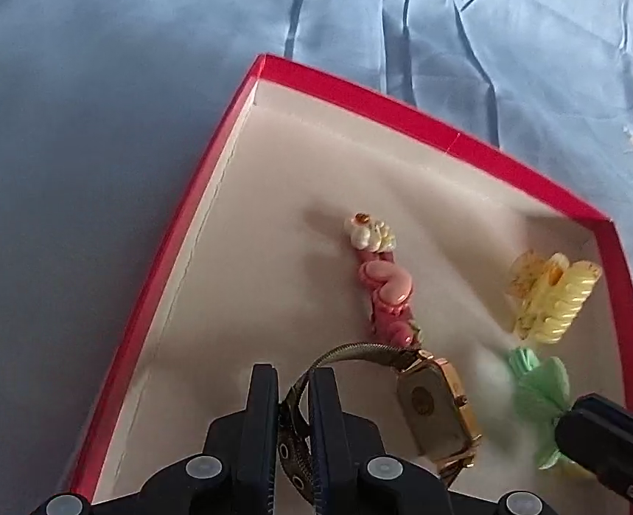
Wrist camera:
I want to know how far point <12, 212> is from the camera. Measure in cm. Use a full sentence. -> Seen from the camera, point <12, 212> lies at a depth of 15.3 centimeters.
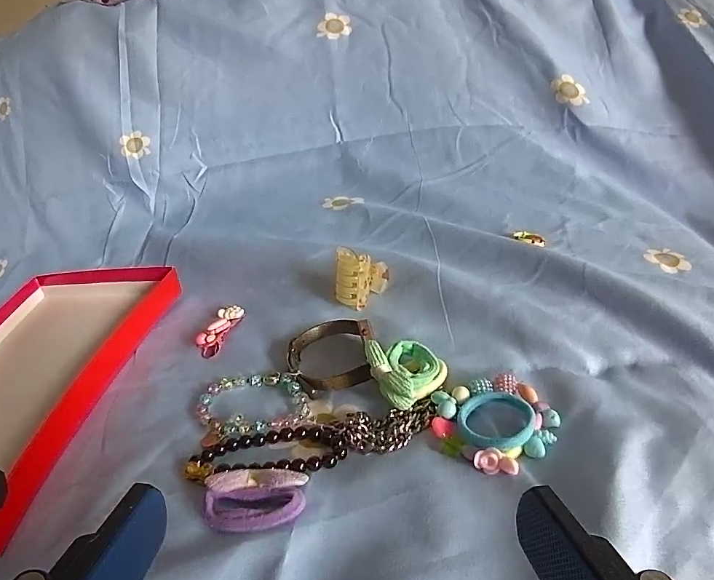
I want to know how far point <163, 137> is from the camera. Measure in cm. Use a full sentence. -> Seen from the camera, point <163, 137> lies at a depth of 57.7 centimeters.
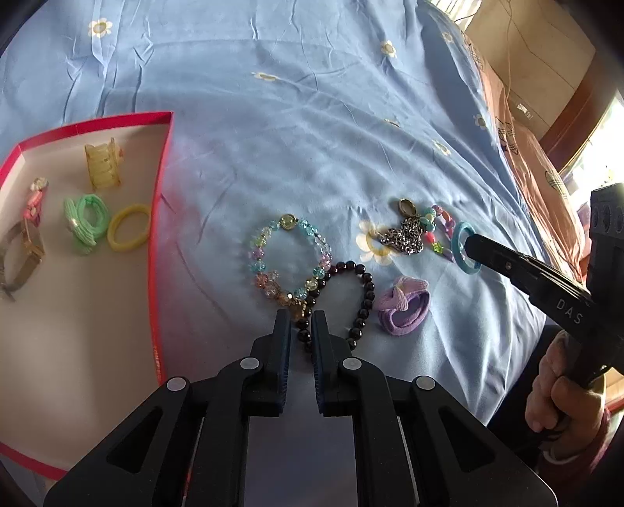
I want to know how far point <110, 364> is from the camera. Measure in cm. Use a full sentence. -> Seen from the camera, point <110, 364> lies at a depth of 9.4 centimeters.
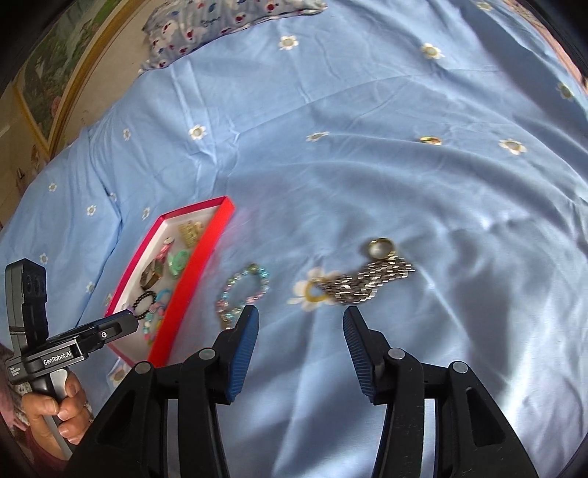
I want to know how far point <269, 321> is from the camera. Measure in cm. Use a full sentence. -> Seen from the camera, point <269, 321> lies at a depth of 19.1 centimeters.
